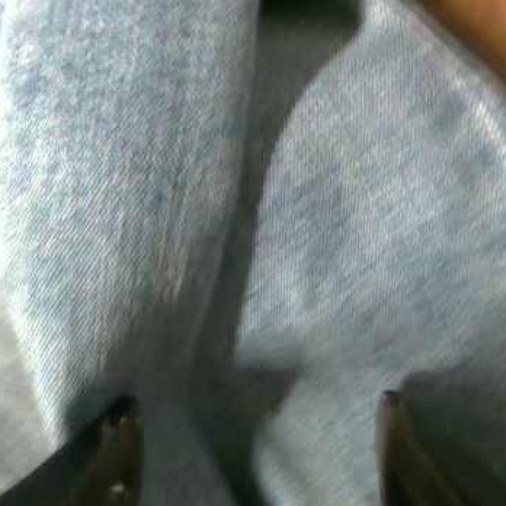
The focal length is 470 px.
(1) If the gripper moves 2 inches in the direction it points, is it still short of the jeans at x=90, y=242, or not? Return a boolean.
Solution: false
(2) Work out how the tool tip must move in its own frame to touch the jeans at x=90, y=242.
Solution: 3.5 centimeters left; 3.3 centimeters up; 2.0 centimeters forward
